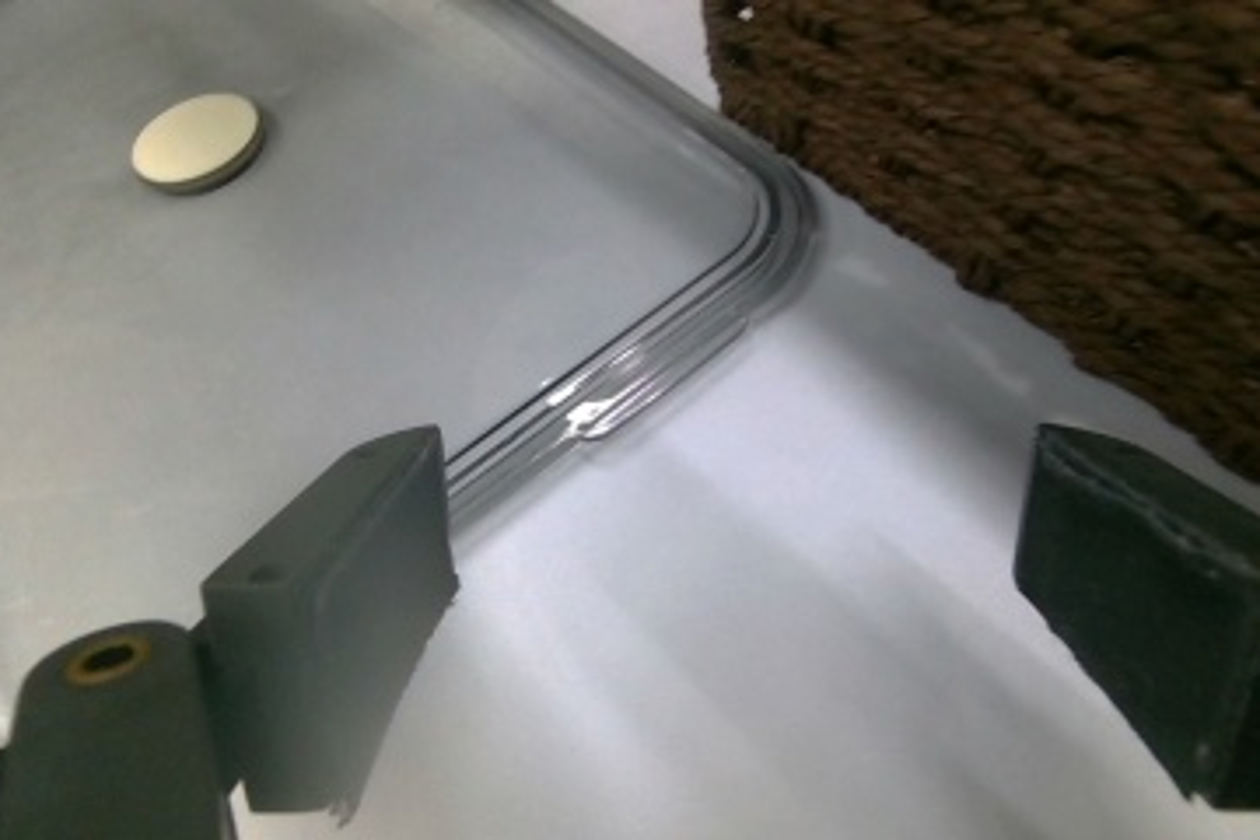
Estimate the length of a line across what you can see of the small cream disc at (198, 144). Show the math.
Actual size ≈ 3.6 cm
Opposite edges: (133, 166), (259, 124)
Apparent size = √((259 − 133)² + (166 − 124)²) = 133 px
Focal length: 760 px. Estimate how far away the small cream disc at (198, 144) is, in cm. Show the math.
Distance = focal length × actual size ÷ apparent size = 760 × 3.6 ÷ 133 = 20.6 cm
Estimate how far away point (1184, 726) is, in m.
0.07
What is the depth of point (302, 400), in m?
0.16
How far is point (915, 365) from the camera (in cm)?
14.8
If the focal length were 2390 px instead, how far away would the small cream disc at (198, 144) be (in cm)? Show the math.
Distance = focal length × actual size ÷ apparent size = 2390 × 3.6 ÷ 133 = 64.7 cm
